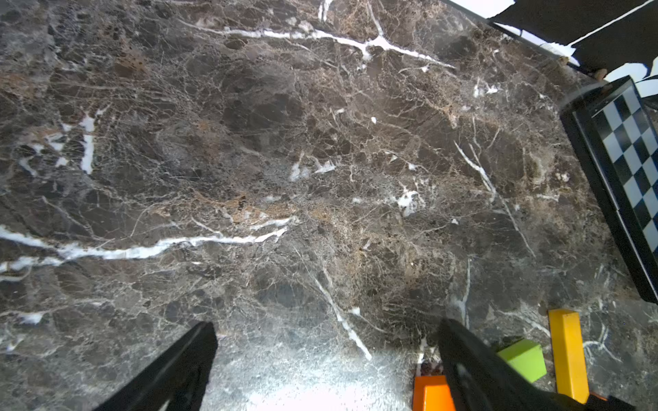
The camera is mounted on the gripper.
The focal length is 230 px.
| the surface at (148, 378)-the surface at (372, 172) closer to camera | the surface at (148, 378) |
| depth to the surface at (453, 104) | 27.1 centimeters |
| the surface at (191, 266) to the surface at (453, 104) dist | 31.0 centimeters |
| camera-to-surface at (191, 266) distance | 17.2 centimeters |
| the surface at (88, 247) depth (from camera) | 15.5 centimeters |
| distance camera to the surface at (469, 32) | 29.4 centimeters |
